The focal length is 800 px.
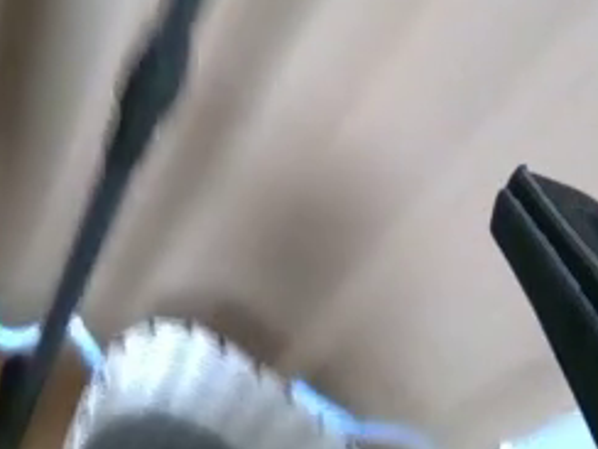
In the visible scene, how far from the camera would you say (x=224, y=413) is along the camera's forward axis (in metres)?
0.835

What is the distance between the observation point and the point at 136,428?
0.830 meters

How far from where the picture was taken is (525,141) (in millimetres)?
804

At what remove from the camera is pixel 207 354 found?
0.786 m

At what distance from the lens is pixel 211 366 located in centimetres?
79.6

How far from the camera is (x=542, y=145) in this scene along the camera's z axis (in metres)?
0.811
